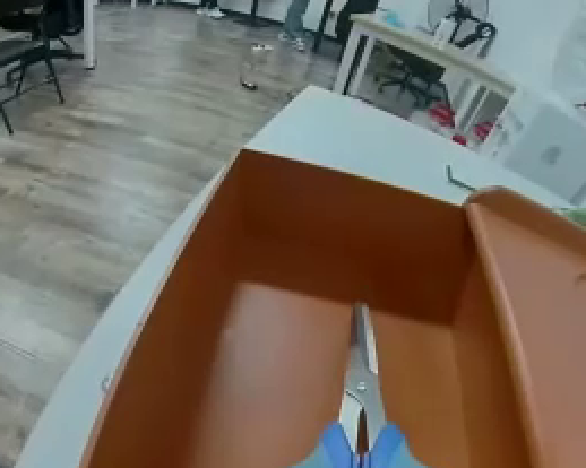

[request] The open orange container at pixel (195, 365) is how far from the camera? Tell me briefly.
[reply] Maybe 14.1 centimeters.
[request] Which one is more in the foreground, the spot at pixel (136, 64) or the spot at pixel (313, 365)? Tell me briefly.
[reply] That's the spot at pixel (313, 365).
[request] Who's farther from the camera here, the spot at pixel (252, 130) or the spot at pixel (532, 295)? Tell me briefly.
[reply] The spot at pixel (252, 130) sits farther back.
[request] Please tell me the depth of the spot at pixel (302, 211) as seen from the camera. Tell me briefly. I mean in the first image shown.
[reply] The spot at pixel (302, 211) sits about 19.5 centimeters away.
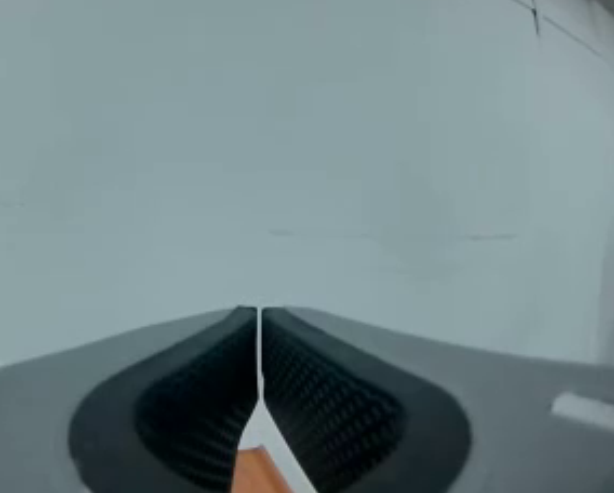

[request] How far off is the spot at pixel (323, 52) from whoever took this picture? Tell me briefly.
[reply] Around 86.7 centimeters.
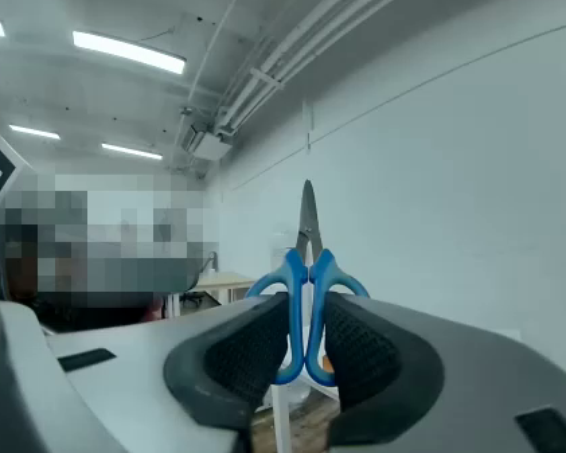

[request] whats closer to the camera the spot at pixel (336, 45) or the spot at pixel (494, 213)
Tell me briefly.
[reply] The spot at pixel (494, 213).
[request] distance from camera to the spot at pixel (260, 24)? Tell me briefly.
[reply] The spot at pixel (260, 24) sits about 169.7 centimeters away.
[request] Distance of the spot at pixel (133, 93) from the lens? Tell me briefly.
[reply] It's 246.8 centimeters away.
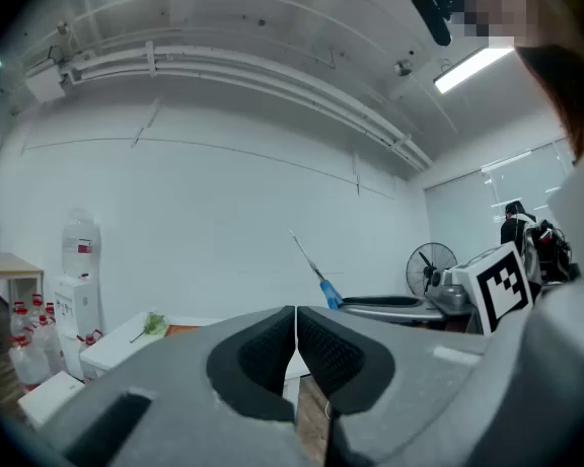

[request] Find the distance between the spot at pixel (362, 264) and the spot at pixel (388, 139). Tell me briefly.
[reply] roughly 178.7 centimeters
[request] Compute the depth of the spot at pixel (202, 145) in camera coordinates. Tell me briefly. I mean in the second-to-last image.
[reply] Its depth is about 332.9 centimeters.
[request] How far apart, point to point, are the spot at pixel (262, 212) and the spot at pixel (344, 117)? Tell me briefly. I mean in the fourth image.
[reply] Somewhere around 149.8 centimeters.
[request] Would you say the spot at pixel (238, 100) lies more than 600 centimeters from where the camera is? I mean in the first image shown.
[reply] No
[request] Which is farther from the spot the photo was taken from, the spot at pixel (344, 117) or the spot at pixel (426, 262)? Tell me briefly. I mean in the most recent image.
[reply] The spot at pixel (426, 262) is the more distant one.
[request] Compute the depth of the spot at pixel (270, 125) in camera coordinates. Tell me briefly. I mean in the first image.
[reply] I'd estimate 36.5 centimeters.
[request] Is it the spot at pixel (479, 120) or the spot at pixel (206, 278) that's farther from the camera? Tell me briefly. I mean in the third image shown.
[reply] That would be the spot at pixel (206, 278).
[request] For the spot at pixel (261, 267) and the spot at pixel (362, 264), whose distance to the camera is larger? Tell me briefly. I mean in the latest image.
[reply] The spot at pixel (362, 264), by depth.
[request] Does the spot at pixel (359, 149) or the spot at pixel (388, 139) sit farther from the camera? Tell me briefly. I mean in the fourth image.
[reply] The spot at pixel (359, 149) is the farther one.
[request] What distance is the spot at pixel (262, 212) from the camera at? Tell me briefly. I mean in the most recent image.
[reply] Somewhere near 136.6 centimeters.
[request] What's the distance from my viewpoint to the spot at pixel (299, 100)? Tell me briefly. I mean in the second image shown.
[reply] Looks like 86.5 centimeters.
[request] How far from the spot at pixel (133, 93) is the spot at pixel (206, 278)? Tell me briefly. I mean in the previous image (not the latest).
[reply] It comes to 307.3 centimeters.
